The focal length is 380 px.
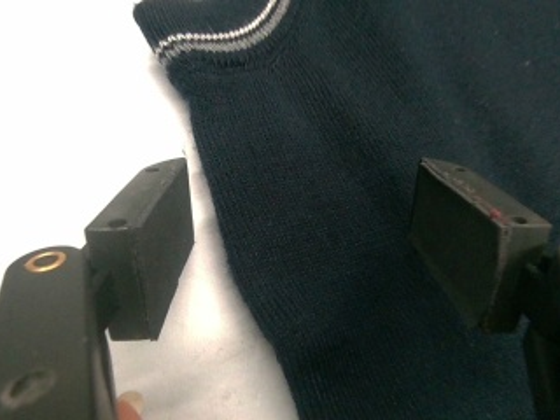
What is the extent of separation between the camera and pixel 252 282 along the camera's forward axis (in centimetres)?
11.2

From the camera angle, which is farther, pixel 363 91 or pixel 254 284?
pixel 363 91

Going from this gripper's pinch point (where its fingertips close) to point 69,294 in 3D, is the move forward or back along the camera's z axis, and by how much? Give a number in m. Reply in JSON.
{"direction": "back", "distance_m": 0.043}

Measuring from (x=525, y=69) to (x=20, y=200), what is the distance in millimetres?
207

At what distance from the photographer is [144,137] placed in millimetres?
135

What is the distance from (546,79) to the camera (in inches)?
6.55

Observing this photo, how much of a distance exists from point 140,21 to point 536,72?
166 millimetres

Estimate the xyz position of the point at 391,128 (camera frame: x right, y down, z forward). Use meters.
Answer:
(0.040, -0.029, 0.136)

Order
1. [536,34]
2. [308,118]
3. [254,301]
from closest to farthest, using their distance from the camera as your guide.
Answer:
[254,301] → [308,118] → [536,34]

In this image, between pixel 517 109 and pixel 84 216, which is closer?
pixel 84 216

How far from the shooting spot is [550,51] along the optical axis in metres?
0.172

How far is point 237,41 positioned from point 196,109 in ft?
0.099

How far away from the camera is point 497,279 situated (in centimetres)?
7.8

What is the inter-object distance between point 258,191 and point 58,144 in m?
0.071

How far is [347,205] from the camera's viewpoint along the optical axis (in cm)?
12.5

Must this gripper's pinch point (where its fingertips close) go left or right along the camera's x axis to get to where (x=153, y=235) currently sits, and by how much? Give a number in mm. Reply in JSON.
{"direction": "left", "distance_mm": 33}

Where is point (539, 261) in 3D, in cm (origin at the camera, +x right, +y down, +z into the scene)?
(5.4, 1.1, 7.8)

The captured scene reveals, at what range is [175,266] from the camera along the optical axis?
0.096 metres

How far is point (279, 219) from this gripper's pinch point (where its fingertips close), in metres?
0.014

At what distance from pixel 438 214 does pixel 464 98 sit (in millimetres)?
80

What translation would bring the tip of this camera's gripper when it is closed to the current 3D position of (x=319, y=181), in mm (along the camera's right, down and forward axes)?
(7, -5, 18)

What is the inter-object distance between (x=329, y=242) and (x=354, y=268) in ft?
0.037

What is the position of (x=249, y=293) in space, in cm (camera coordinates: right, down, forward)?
(-0.9, 2.4, 11.1)

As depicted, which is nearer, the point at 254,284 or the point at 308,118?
the point at 254,284

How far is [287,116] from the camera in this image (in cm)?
13.1

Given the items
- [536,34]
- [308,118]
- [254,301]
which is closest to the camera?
[254,301]

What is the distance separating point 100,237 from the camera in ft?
0.245
